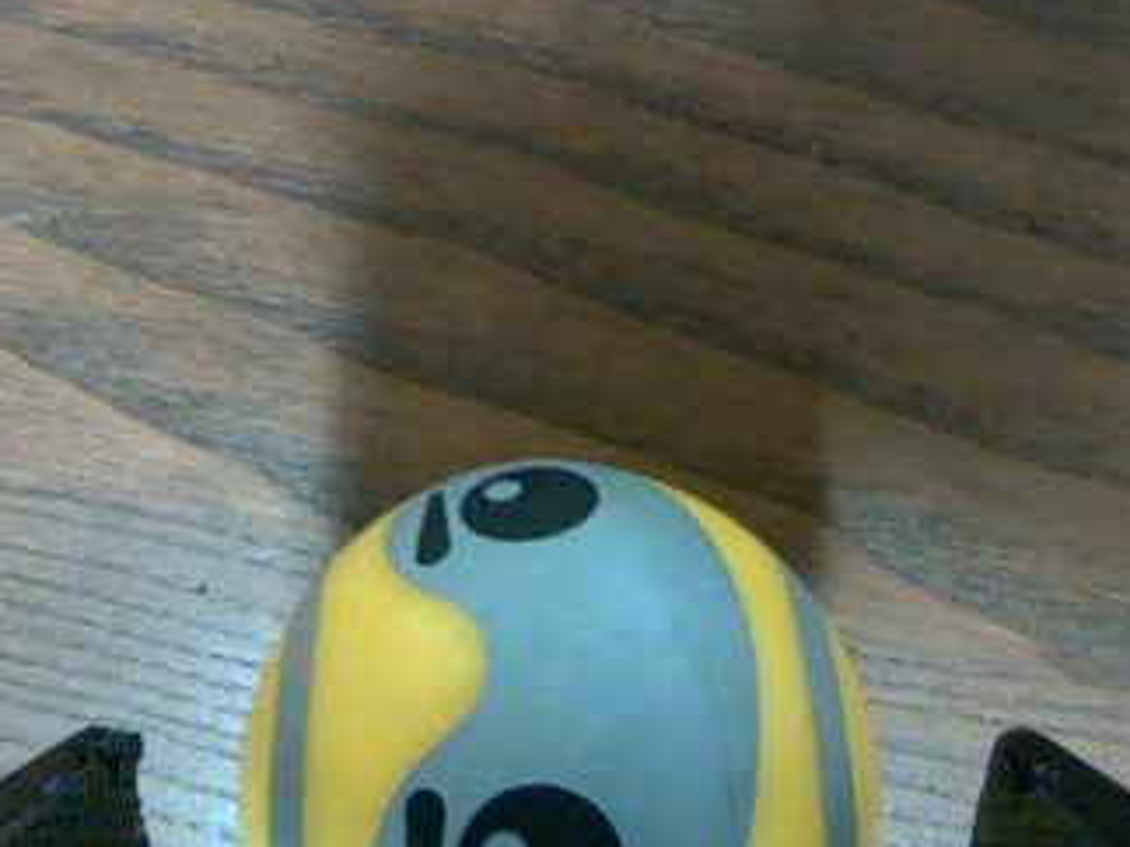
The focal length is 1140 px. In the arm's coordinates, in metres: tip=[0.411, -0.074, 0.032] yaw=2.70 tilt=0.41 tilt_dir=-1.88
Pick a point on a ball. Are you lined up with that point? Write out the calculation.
Ball: pixel (558, 743)
Spot straight below the gripper: (527, 795)
Error right in the image ≈ 0.004 m
Error up in the image ≈ 0.008 m
Image right, in the arm's axes = (cos(yaw), sin(yaw)) = (cos(2.70), sin(2.70)) = (-0.904, 0.427)
Image up, in the arm's axes = (-sin(yaw), cos(yaw)) = (-0.427, -0.904)
Move = error right * image right + error up * image up = 0.004 * (-0.904, 0.427) + 0.008 * (-0.427, -0.904) = (-0.007, -0.006) m
Target = tip + move = (0.411, -0.074) + (-0.007, -0.006) = (0.404, -0.080) m
Distance to move = sqrt((-0.007)^2 + (-0.006)^2) = 0.009 m
Lined up (within 0.02 m)? 0.009 < 0.02, so yes
